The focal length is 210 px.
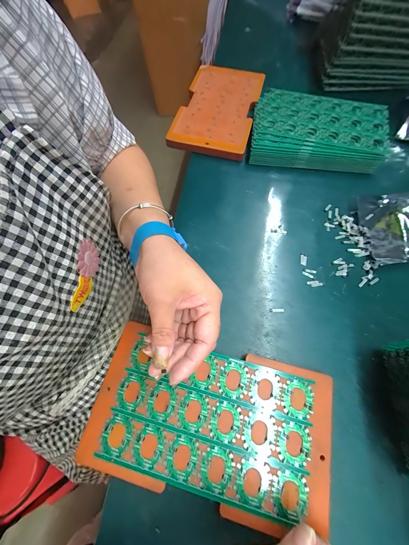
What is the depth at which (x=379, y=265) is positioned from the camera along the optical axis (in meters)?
0.284

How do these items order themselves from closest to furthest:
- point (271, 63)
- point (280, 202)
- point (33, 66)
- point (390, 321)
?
point (33, 66) < point (390, 321) < point (280, 202) < point (271, 63)

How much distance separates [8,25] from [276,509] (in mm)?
411

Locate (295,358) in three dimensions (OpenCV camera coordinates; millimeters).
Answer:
(107, 101, 248)

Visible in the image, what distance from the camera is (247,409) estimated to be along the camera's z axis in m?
0.216

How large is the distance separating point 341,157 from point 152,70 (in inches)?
54.42

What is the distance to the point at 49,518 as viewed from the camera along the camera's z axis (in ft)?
2.295

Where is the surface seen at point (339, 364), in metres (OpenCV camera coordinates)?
(0.155, 0.106, 0.244)

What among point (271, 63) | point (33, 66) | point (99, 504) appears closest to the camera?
point (33, 66)

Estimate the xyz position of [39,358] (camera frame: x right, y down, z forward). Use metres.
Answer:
(-0.146, 0.076, 0.186)

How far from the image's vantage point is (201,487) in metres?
0.194

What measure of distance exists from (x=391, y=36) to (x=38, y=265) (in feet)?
2.202

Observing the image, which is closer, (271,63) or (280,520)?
(280,520)

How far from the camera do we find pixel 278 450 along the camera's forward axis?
0.203 meters

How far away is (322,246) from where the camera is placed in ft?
0.996

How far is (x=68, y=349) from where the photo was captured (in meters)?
0.213

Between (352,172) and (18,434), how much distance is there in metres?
0.636

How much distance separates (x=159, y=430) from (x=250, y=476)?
0.095 m

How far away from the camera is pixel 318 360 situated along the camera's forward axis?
245 millimetres

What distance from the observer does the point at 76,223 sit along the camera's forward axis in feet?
0.662

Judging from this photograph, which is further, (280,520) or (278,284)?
(278,284)

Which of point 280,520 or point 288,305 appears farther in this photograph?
point 288,305

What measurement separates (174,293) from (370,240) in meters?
0.292
